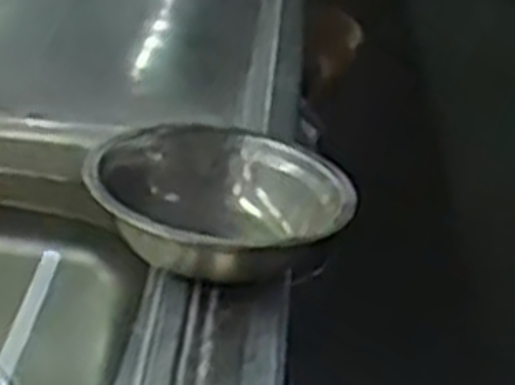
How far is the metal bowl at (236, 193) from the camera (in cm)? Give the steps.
Edges: (82, 177), (357, 209)
Real span ≈ 17.9 cm
Span in the image = √((357 - 82)² + (209 - 177)²) = 277 px
Focal length ≈ 1130 px
Distance from the camera = focal length · real span / span in the image = 1130 · 17.9 / 277 = 73.0 cm
